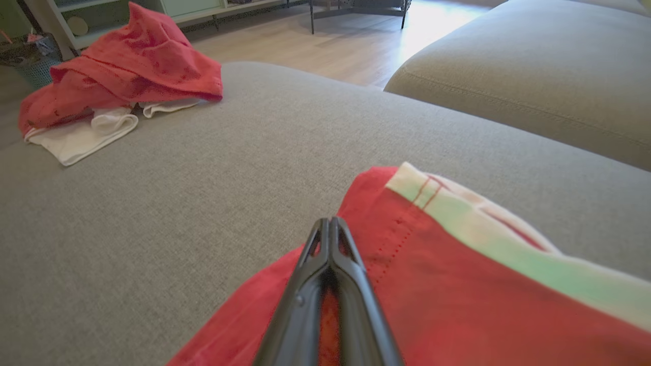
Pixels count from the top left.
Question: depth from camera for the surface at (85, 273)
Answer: It's about 133 mm away.

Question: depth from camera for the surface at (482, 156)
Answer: It's about 196 mm away.

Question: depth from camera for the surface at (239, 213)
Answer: It's about 158 mm away.

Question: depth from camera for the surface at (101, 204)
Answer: It's about 171 mm away.

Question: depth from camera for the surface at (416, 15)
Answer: It's about 2185 mm away.

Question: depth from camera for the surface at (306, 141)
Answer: It's about 213 mm away.

